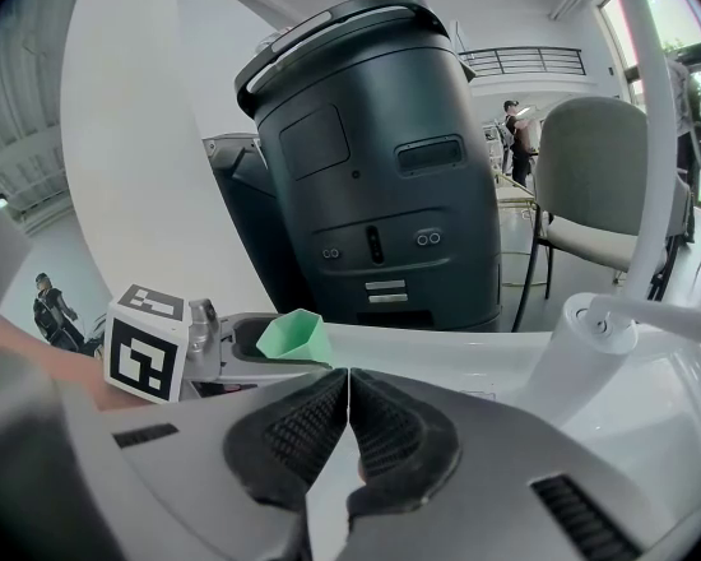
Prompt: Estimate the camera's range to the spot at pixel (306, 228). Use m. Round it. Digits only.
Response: 0.46

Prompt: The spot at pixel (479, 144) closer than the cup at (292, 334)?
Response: nope

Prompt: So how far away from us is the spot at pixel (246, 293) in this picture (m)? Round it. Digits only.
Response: 0.36

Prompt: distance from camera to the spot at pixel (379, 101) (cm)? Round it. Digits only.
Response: 27

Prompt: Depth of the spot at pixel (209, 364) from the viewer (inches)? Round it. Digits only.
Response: 5

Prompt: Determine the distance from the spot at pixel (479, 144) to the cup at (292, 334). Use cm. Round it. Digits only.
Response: 45

